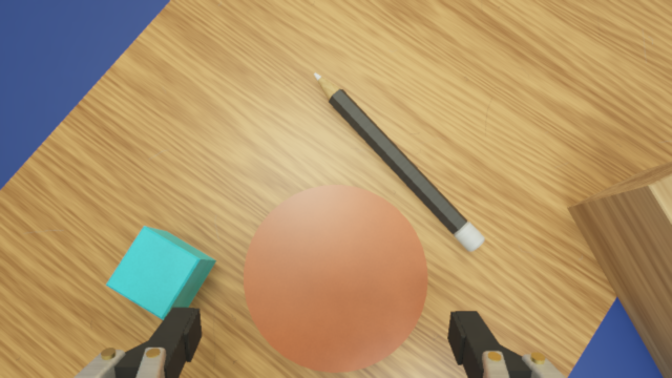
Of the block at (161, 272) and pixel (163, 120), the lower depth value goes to the block at (161, 272).
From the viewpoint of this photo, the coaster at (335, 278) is 0.23m away.
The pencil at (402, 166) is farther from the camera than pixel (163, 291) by 0.03m.
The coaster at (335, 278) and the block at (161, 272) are 0.08m apart.
